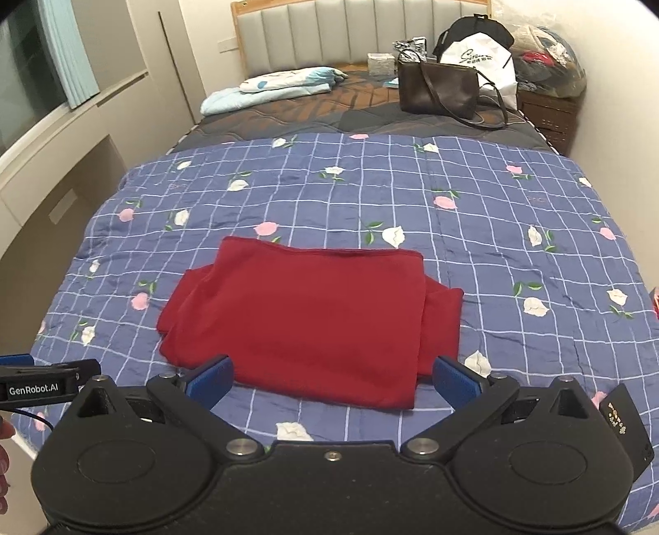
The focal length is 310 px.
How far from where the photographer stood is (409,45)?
1.193 metres

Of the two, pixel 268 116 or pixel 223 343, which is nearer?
pixel 223 343

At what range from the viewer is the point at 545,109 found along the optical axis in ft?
3.943

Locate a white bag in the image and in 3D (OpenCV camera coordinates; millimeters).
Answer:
(481, 62), at (587, -886, 880)

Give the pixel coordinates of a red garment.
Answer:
(313, 321)

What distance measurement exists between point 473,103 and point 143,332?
1160 mm

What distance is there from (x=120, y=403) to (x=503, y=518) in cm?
9.1

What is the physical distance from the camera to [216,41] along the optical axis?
1.464 metres

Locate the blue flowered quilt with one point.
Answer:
(473, 214)

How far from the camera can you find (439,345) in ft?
1.253

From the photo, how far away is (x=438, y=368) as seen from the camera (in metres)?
0.123

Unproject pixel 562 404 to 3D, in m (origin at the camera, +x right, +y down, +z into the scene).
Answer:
(0.070, 0.037, 0.070)

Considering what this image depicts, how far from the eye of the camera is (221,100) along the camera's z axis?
46.18 inches

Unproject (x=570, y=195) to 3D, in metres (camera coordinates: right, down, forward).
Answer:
(0.576, -0.219, 0.565)

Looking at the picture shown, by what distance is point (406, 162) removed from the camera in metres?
0.674

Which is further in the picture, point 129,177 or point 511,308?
point 129,177

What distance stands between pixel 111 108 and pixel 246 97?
707 millimetres

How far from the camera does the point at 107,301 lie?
0.540m

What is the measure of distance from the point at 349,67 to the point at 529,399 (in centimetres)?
177.1

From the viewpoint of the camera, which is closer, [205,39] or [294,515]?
[294,515]

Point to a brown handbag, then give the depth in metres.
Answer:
(438, 93), 0.856 metres
